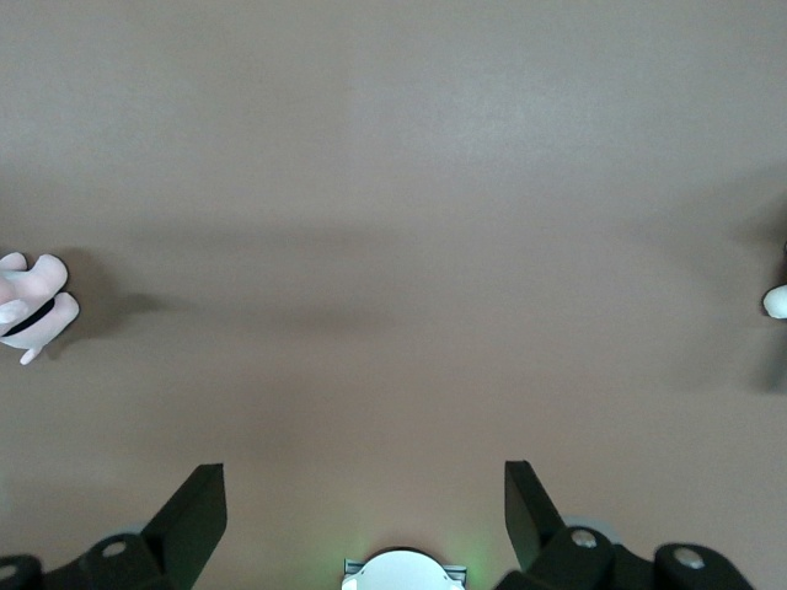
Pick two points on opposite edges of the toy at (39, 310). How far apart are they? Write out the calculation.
Actual size ≈ 12.5 cm
Endpoints: (39, 257), (39, 353)
Apparent size = 353 - 257 = 96 px
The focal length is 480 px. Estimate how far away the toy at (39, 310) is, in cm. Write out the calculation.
Depth = focal length * actual size / apparent size = 480 * 12.5 / 96 = 62.5 cm
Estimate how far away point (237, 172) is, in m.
0.57
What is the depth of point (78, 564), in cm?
10.1
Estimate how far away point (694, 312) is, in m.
0.59
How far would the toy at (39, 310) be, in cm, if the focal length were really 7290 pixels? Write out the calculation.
Depth = focal length * actual size / apparent size = 7290 * 12.5 / 96 = 949.2 cm
